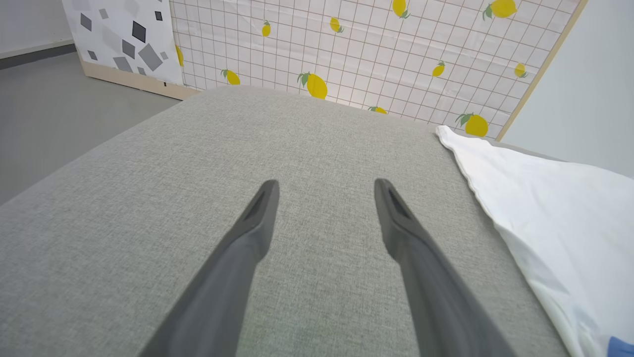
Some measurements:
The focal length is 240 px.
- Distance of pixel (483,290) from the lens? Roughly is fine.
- around 0.16m
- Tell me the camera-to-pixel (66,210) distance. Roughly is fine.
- around 0.17m
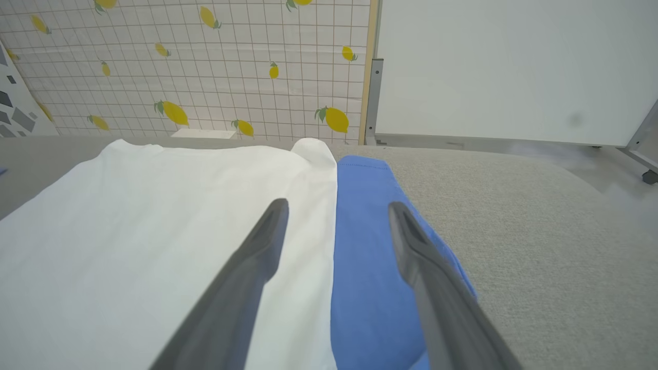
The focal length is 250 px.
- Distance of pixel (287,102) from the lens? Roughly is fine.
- around 0.85m
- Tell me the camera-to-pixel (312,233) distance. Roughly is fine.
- around 0.23m
